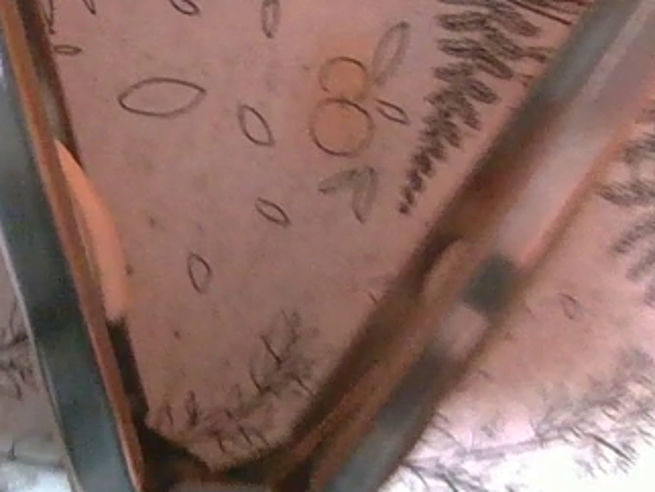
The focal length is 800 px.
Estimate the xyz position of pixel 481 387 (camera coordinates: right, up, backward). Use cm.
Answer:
(2.4, -2.2, -12.6)

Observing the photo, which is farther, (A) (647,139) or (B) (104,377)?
(A) (647,139)

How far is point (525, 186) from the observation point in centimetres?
11.3

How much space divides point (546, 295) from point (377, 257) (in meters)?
0.03

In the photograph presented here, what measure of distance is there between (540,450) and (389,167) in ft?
0.18

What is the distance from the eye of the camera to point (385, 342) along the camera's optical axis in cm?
11.6

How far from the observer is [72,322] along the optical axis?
95 mm

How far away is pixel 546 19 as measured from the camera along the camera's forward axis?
0.11 m

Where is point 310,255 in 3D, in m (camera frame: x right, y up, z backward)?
(-0.002, -0.001, -0.111)

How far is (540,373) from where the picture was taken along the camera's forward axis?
12.9 cm

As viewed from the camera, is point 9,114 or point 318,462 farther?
point 318,462

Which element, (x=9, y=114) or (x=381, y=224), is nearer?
(x=9, y=114)

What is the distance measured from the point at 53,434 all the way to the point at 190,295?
1.04 inches

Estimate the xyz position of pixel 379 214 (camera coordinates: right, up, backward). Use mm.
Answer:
(7, 5, -113)

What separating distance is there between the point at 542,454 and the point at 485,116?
0.06 m

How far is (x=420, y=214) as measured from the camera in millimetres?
115

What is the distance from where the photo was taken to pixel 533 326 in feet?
0.41

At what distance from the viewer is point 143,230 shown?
0.10 metres

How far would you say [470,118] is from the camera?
11.3cm

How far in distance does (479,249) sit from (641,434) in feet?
0.17

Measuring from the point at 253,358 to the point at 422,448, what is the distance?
0.03m
